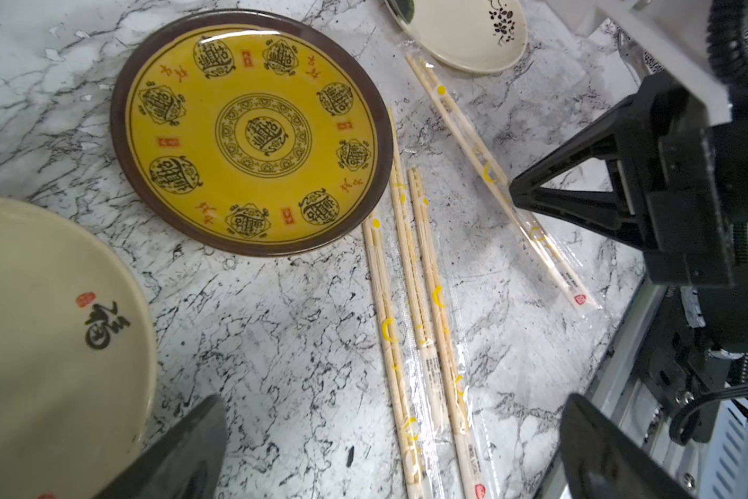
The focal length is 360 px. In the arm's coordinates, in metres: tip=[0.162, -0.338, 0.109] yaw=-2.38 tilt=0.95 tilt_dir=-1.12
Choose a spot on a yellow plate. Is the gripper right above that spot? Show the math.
Yellow plate: pixel (250, 118)
Spot straight below the gripper: (312, 395)
Gap right in the image ≈ -0.049 m
Gap up in the image ≈ 0.138 m
Image right, in the arm's axes = (cos(yaw), sin(yaw)) = (cos(-2.38), sin(-2.38)) = (-0.724, -0.690)
Image up, in the arm's axes = (-sin(yaw), cos(yaw)) = (0.690, -0.724)
Move = gap right × image right + gap up × image up = -0.049 × (-0.724, -0.690) + 0.138 × (0.690, -0.724) = (0.131, -0.066) m
Target = tip + move = (0.162, -0.338) + (0.131, -0.066) = (0.293, -0.404) m
Distance to move = √(0.131² + (-0.066)²) = 0.147 m
Lined up (within 0.02 m)? 0.147 ≥ 0.02, so no
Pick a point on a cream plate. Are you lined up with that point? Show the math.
Cream plate: pixel (455, 6)
Spot straight below the gripper: (312, 395)
Gap right in the image ≈ 0.101 m
Gap up in the image ≈ 0.292 m
Image right, in the arm's axes = (cos(yaw), sin(yaw)) = (cos(-2.38), sin(-2.38)) = (-0.724, -0.690)
Image up, in the arm's axes = (-sin(yaw), cos(yaw)) = (0.690, -0.724)
Move = gap right × image right + gap up × image up = 0.101 × (-0.724, -0.690) + 0.292 × (0.690, -0.724) = (0.128, -0.281) m
Target = tip + move = (0.162, -0.338) + (0.128, -0.281) = (0.290, -0.619) m
Distance to move = √(0.128² + (-0.281)²) = 0.309 m
Lined up (within 0.02 m)? 0.309 ≥ 0.02, so no
